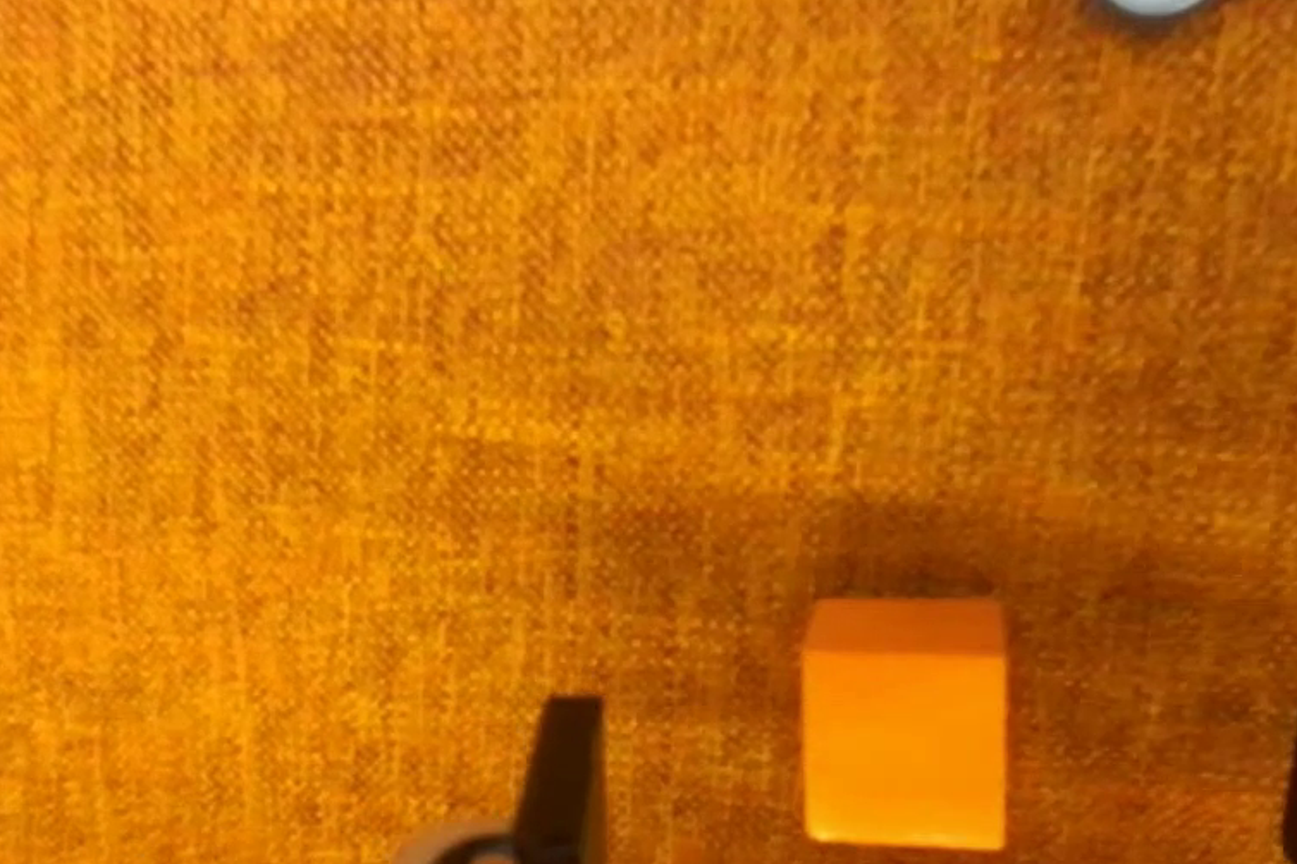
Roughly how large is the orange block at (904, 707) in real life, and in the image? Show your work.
Real size ≈ 3.2 cm
Edges: (904, 598), (904, 847)
Size in pixels = 847 - 598 = 249 px
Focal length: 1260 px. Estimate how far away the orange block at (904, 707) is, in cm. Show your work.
Distance from the camera = focal length × real size / size in pixels = 1260 × 3.2 / 249 = 16.2 cm
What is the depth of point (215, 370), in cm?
18.2
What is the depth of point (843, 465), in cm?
16.9
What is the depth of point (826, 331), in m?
0.165
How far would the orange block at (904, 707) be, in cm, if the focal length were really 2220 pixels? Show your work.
Distance from the camera = focal length × real size / size in pixels = 2220 × 3.2 / 249 = 28.5 cm
